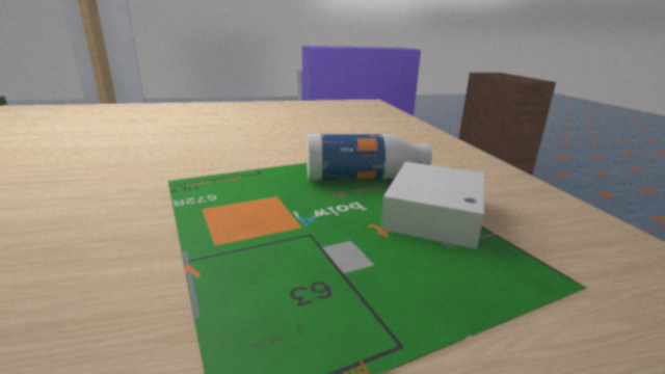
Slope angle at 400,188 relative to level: 0 deg
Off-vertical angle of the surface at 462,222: 0 deg
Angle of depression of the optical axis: 23 deg
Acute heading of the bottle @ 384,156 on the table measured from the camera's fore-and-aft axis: 83 deg
